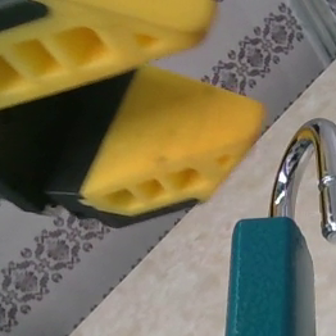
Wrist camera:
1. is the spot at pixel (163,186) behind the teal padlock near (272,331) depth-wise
yes
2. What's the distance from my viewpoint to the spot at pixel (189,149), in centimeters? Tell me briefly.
From the lens, the spot at pixel (189,149) is about 15.8 cm away.
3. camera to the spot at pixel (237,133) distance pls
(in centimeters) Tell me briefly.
Seen from the camera, the spot at pixel (237,133) lies at a depth of 15.3 cm.
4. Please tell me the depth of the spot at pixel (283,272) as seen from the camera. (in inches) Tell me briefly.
The spot at pixel (283,272) sits 2.9 in from the camera.
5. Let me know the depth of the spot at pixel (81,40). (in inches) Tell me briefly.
The range from the camera to the spot at pixel (81,40) is 5.0 in.
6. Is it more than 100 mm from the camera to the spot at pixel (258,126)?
yes
